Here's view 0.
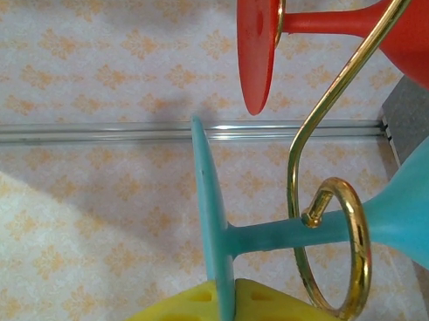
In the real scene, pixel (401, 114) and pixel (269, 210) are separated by 0.307 metres, point to point.
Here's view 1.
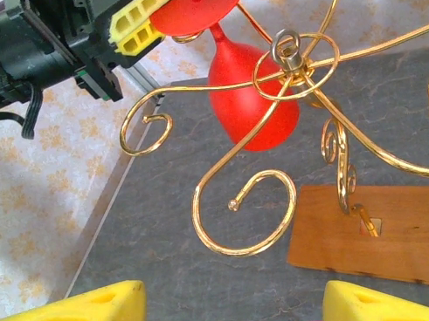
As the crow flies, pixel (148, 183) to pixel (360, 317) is 0.691 metres.
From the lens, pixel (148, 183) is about 0.737 metres away.
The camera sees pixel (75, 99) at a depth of 0.779 metres.
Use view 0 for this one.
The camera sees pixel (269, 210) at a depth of 0.661 metres.
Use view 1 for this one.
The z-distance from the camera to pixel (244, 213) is 0.569 metres.
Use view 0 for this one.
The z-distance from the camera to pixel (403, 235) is 0.098 metres.
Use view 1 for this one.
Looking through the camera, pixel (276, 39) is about 0.203 metres away.
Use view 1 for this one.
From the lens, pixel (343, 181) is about 0.310 metres away.
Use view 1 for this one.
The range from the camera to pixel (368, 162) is 0.499 metres.
